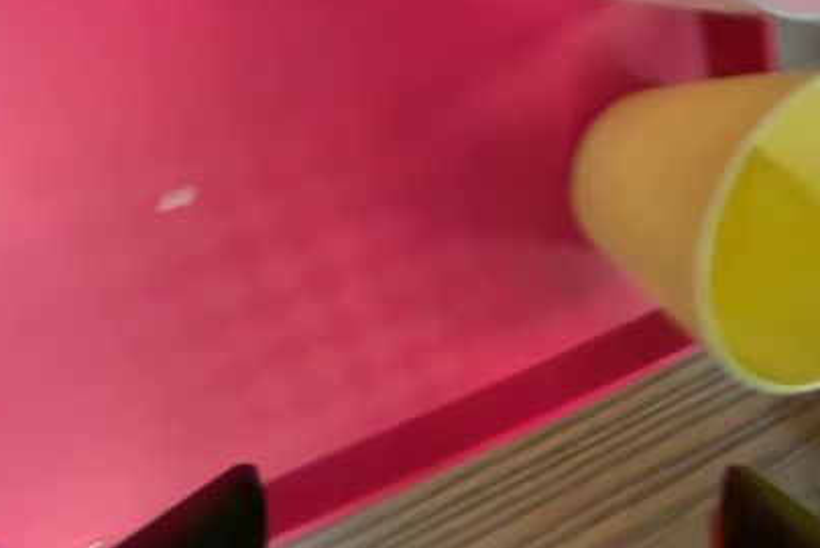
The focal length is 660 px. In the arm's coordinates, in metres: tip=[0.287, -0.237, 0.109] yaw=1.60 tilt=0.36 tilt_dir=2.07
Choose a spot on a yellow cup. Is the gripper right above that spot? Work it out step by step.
Yellow cup: pixel (770, 182)
Spot straight below the gripper: (371, 267)
Offset right in the image ~ 0.115 m
Offset up in the image ~ 0.028 m
Image right, in the arm's axes = (cos(yaw), sin(yaw)) = (cos(1.60), sin(1.60)) = (-0.029, 1.000)
Image up, in the arm's axes = (-sin(yaw), cos(yaw)) = (-1.000, -0.029)
Move = offset right * image right + offset up * image up = 0.115 * (-0.029, 1.000) + 0.028 * (-1.000, -0.029) = (-0.031, 0.114) m
Goal = tip + move = (0.287, -0.237) + (-0.031, 0.114) = (0.256, -0.123) m
Length of the move = sqrt((-0.031)**2 + 0.114**2) = 0.118 m
Lined up (within 0.02 m)? 0.118 >= 0.02, so no
